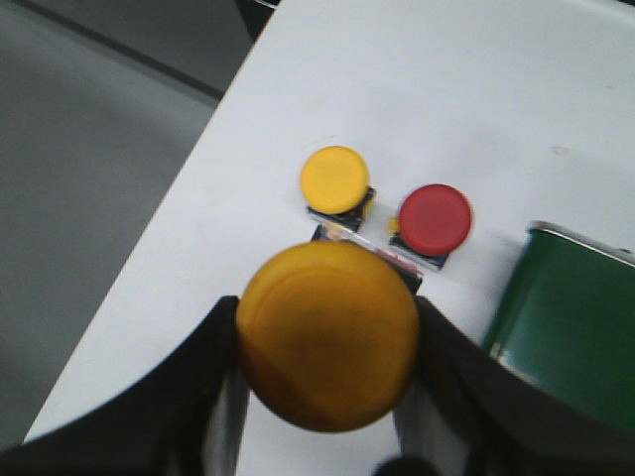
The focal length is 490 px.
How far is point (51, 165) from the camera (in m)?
1.260
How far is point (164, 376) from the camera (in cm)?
8.1
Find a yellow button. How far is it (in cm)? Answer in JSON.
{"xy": [333, 178], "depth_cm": 26.4}
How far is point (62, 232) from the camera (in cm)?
121.4
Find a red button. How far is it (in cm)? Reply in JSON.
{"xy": [435, 213], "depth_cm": 25.3}
